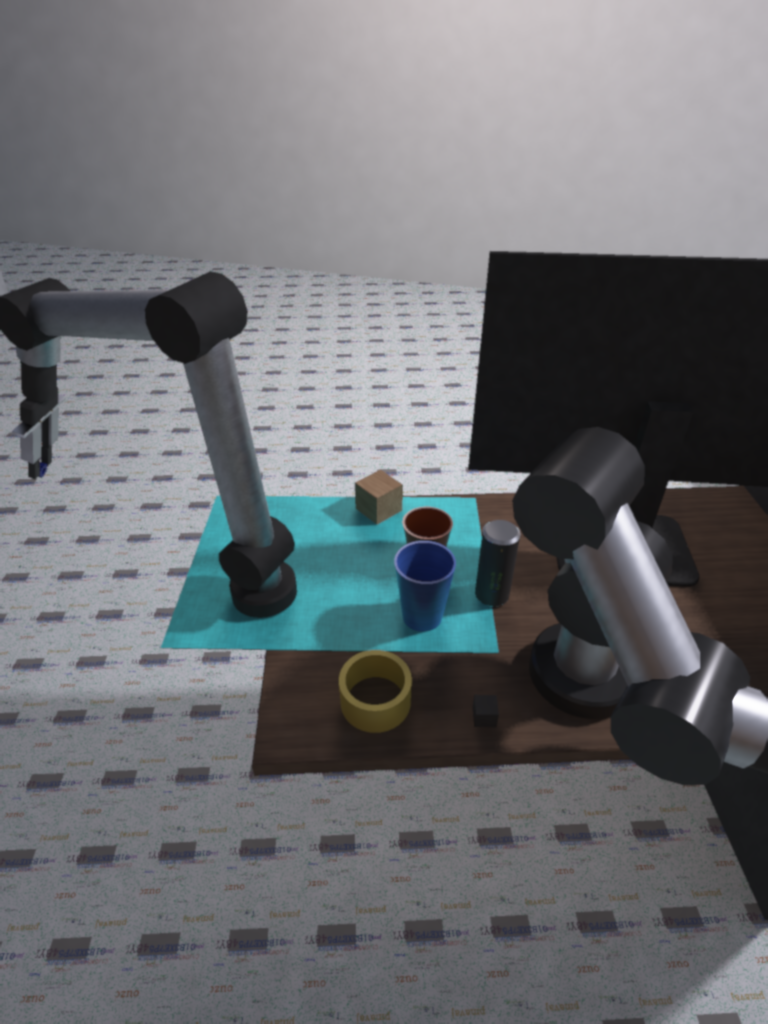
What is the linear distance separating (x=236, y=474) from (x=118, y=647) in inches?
42.49

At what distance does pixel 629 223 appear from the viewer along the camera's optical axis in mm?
3272

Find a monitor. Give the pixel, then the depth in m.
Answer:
[627, 369], 0.854 m

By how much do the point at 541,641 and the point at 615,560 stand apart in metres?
0.246

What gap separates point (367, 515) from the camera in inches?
43.88

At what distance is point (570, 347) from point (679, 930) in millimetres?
1076

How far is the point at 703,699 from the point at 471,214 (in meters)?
3.394

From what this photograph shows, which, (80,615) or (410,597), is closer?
(410,597)

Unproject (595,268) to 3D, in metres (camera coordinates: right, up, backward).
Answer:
(0.261, 0.300, -0.776)

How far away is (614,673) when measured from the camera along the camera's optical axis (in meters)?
0.813

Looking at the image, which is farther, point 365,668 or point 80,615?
point 80,615

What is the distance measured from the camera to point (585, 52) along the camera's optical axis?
2900 mm

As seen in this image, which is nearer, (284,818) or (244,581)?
(244,581)

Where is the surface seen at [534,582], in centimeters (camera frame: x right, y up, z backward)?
(23.9, -11.2, -99.6)

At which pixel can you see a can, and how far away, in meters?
[496, 562], 0.892 meters

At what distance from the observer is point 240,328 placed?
2.382ft

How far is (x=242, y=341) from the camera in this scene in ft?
10.287

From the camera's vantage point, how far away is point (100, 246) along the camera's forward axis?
426.8 centimetres

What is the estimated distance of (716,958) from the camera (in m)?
1.119
